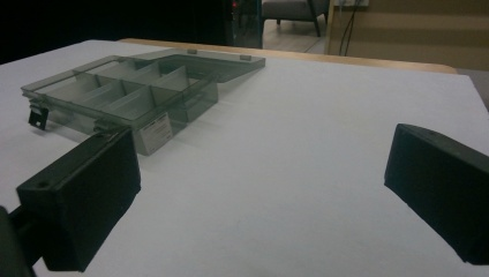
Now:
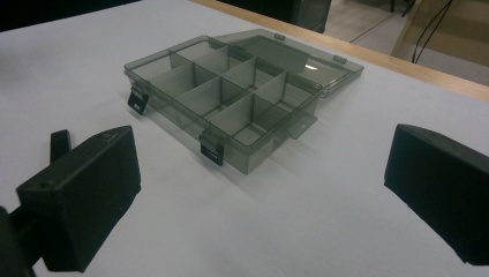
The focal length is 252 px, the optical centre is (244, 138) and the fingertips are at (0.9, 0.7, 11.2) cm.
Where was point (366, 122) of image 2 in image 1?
[267, 97]
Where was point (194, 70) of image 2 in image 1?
[98, 82]
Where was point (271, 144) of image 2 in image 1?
[169, 123]
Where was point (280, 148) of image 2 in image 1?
[185, 130]
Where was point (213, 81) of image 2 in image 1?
[113, 84]
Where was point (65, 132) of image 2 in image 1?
out of view
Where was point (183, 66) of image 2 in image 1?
[86, 79]
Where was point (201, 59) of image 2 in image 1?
[104, 71]
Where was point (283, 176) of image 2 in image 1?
[185, 150]
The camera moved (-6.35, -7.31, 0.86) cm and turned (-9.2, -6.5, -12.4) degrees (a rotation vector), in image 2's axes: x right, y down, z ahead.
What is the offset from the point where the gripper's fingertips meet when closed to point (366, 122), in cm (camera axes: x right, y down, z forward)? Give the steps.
Match in image 1: (267, 97)
Lens distortion: small
With the camera's turn undone = (267, 97) rotated by (9.2, 6.5, 12.4) degrees = (311, 63)
Parallax in y = 63 − 122 = -59 px
Pixels from centre = 63 − 138 = -75 px
Depth = (focal length × move down − pixels from centre × move ahead) ÷ parallax = (252 × (-7.31) − (-75) × 0.86) ÷ (-59) = (-1842.12 − (-64.5)) ÷ (-59) = -1777.62 ÷ (-59) = 30.1 cm
Right of the camera ≈ 14.8 cm
Down from the camera ≈ -1.8 cm
From the fingertips = (right, down, depth) − fingertips = (14.8, -1.8, 30.1) − (0.9, 0.7, 11.2) = (13.9, -2.5, 18.9) cm
Is that point where the fingertips would close? no
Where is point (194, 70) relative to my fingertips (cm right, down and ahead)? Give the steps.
Match in image 1: (98, 82)
Lens distortion: small
With the camera's turn undone = (98, 82) rotated by (9.2, 6.5, 12.4) degrees = (146, 14)
Parallax in y = 14 − 70 = -56 px
Pixels from centre = 14 − 138 = -124 px
Depth = (focal length × move down − pixels from centre × move ahead) ÷ parallax = (252 × (-7.31) − (-124) × 0.86) ÷ (-56) = (-1842.12 − (-106.64)) ÷ (-56) = -1735.48 ÷ (-56) = 31.0 cm
Right of the camera = (x − centre x) × depth ÷ focal length = (194 − 244) × 31.0 ÷ 252 = -6.2 cm
Down from the camera = (y − centre y) × depth ÷ focal length = (70 − 138) × 31.0 ÷ 252 = -8.4 cm
From the fingertips = (right, down, depth) − fingertips = (-6.2, -8.4, 31.0) − (0.9, 0.7, 11.2) = (-7.1, -9.1, 19.8) cm
Is that point where the fingertips would close? no
